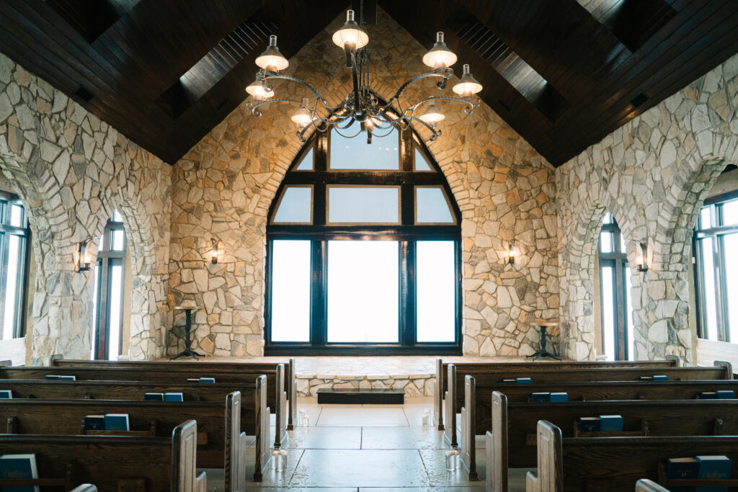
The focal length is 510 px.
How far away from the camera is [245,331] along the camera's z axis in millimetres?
7969

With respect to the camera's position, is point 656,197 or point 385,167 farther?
point 385,167

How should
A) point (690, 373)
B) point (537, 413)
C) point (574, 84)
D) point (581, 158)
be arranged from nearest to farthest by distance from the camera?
1. point (537, 413)
2. point (690, 373)
3. point (574, 84)
4. point (581, 158)

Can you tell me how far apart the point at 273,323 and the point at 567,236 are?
487 cm

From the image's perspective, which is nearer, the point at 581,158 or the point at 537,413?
the point at 537,413

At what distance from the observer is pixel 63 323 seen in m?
5.36

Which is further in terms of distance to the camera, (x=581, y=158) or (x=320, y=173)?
(x=320, y=173)

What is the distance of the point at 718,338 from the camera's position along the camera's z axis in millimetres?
7668

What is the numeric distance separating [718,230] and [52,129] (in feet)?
29.3

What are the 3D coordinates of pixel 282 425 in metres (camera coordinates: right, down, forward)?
(-0.80, 1.66, 4.71)

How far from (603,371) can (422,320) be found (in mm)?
4418

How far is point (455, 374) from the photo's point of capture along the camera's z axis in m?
4.41

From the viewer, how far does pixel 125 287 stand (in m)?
9.23

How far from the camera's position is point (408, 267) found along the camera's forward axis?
8562mm

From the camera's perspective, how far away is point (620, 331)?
9094 millimetres

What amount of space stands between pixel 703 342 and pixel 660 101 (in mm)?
4388

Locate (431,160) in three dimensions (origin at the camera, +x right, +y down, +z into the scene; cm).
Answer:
(106, -145, 864)

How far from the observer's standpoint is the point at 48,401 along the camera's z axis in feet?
9.11

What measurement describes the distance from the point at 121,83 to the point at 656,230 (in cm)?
613

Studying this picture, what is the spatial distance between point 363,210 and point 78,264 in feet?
14.3

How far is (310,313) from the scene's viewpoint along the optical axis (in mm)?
8484

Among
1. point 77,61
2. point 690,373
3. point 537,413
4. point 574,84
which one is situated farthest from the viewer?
point 574,84

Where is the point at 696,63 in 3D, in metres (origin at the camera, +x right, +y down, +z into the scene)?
(3.00, -1.67, 4.66)
